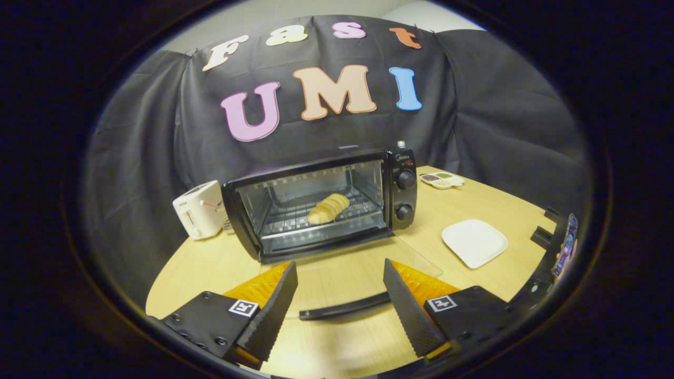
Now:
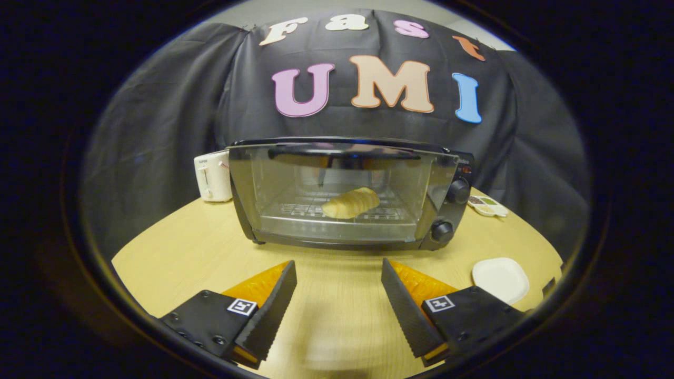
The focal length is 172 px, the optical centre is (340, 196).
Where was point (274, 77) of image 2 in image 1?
[222, 103]
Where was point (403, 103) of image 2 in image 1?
[348, 107]
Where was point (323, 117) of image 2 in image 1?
[278, 136]
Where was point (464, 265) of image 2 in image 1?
[434, 234]
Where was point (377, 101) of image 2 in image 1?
[324, 111]
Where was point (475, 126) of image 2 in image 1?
[416, 113]
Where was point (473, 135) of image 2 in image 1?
[416, 121]
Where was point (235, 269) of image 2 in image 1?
hidden
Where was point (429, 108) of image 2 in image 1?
[372, 107]
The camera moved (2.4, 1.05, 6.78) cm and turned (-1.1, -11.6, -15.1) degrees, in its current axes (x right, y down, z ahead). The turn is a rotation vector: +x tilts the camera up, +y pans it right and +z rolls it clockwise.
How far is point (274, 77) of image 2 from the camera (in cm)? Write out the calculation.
Same point in image 1: (222, 103)
Lens distortion: too large to triangulate
Depth by eye ≈ 58.8 cm
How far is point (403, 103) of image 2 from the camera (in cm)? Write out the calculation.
Same point in image 1: (348, 107)
Lens distortion: too large to triangulate
Depth by eye ≈ 58.6 cm
